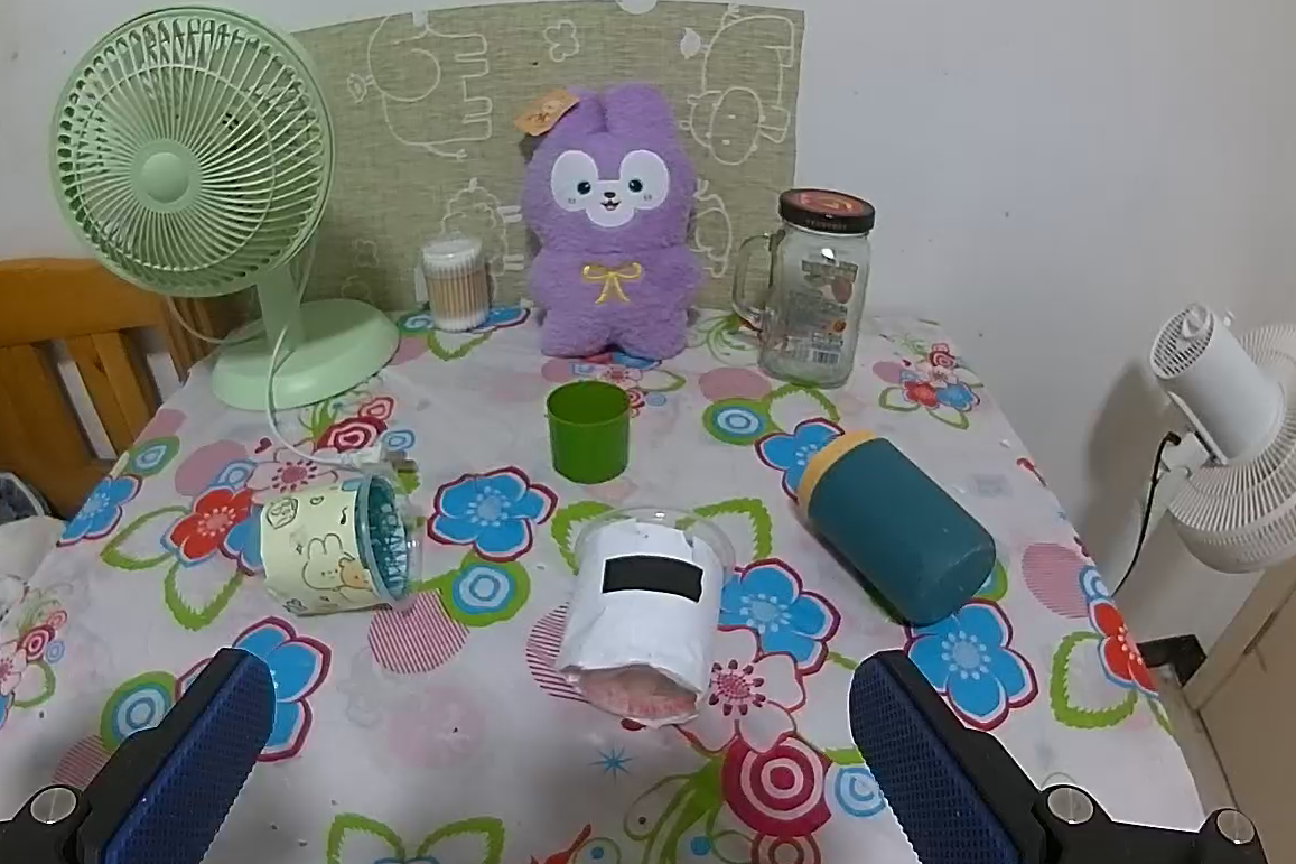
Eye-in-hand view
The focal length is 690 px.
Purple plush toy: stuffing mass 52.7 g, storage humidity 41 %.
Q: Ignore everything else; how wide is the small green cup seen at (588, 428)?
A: approximately 49 mm
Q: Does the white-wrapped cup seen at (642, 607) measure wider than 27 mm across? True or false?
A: true
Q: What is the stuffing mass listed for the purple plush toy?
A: 52.7 g
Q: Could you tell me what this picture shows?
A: A gripper reaches over a table with a floral tablecloth holding a green fan, a purple plush toy, a glass jar with a handle and several cups and containers.
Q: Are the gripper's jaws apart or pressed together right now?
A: The gripper is open, with its two jaws wide apart.
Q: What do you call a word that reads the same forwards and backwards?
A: It is called a palindrome.
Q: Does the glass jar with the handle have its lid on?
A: Yes, the glass jar is closed with a dark lid.
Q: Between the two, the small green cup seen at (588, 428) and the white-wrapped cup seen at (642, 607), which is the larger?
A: the white-wrapped cup
